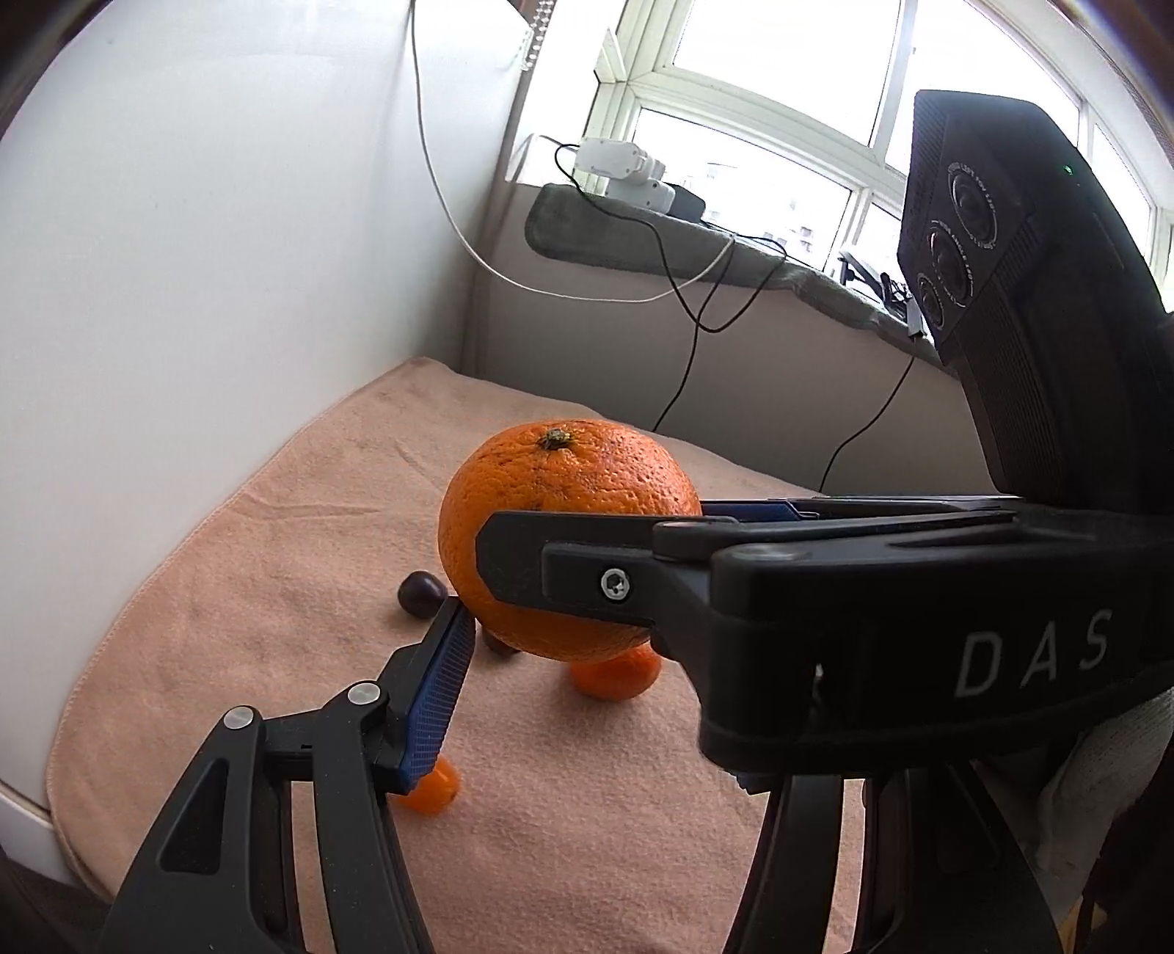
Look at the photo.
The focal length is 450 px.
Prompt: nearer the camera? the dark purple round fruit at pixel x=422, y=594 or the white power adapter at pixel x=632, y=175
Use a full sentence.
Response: Of the dark purple round fruit at pixel x=422, y=594 and the white power adapter at pixel x=632, y=175, the shallower in depth is the dark purple round fruit.

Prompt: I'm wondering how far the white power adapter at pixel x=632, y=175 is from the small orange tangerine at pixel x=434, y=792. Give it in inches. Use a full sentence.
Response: The direct distance between the small orange tangerine at pixel x=434, y=792 and the white power adapter at pixel x=632, y=175 works out to 22.0 in.

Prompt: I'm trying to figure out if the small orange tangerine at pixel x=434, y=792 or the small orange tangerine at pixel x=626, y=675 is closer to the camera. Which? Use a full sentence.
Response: Measured from the camera, the closer of the small orange tangerine at pixel x=434, y=792 and the small orange tangerine at pixel x=626, y=675 is the small orange tangerine at pixel x=434, y=792.

